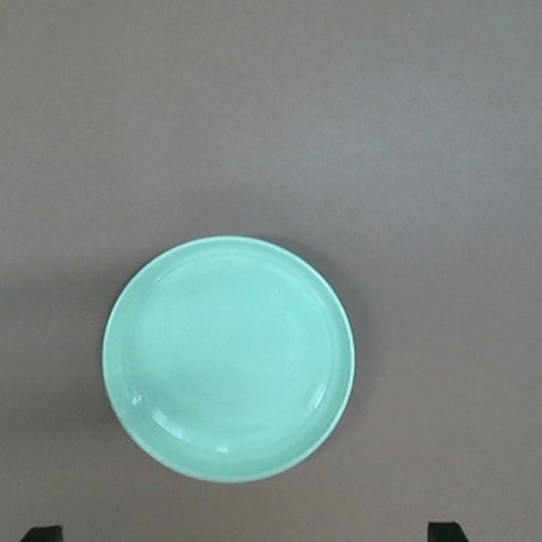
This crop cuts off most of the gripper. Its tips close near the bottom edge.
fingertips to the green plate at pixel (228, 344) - 345 millimetres.
